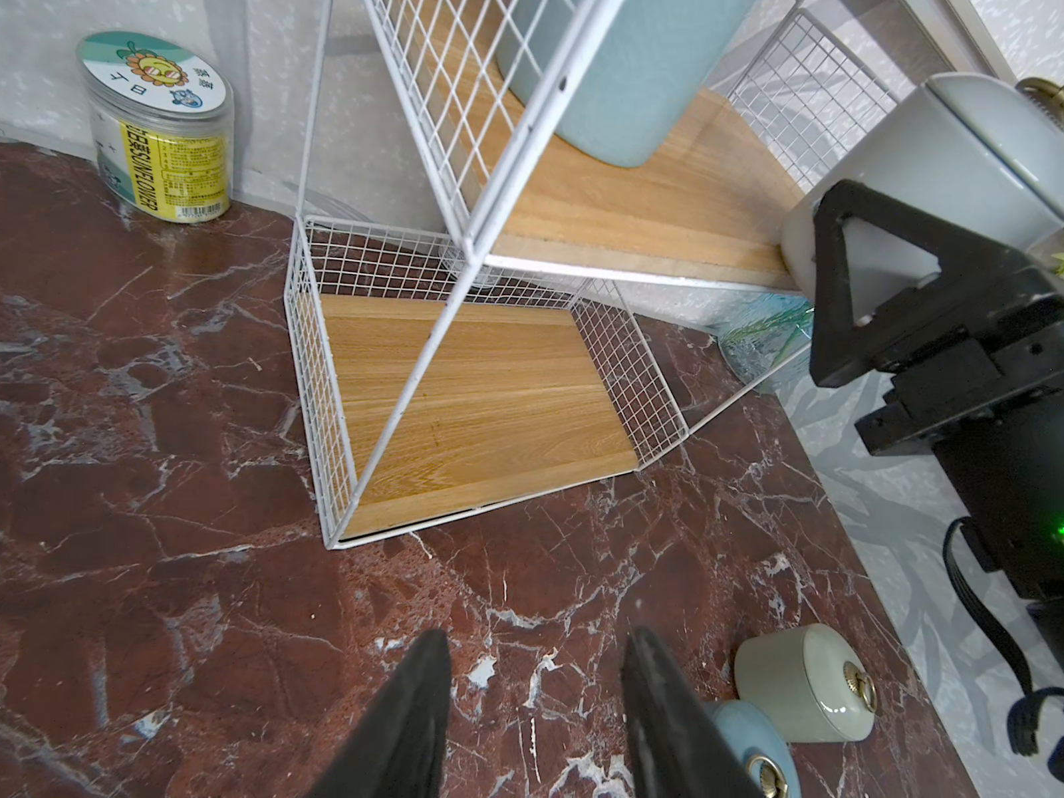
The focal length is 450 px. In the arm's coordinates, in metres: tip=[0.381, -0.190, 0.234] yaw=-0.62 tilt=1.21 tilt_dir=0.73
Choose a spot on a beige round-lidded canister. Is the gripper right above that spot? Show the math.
Beige round-lidded canister: pixel (802, 677)
Going straight down, the gripper lands at: (338, 732)
Gap right in the image: about 0.320 m
Gap up in the image: about 0.038 m
Image right, in the arm's axes = (cos(yaw), sin(yaw)) = (cos(-0.62), sin(-0.62)) = (0.814, -0.581)
Image up, in the arm's axes = (-sin(yaw), cos(yaw)) = (0.581, 0.814)
Move = gap right * image right + gap up * image up = 0.320 * (0.814, -0.581) + 0.038 * (0.581, 0.814) = (0.283, -0.155) m
Goal = tip + move = (0.381, -0.190) + (0.283, -0.155) = (0.664, -0.345) m
Length of the move = sqrt(0.283^2 + (-0.155)^2) = 0.323 m
Lined up (within 0.02 m)? 0.323 >= 0.02, so no
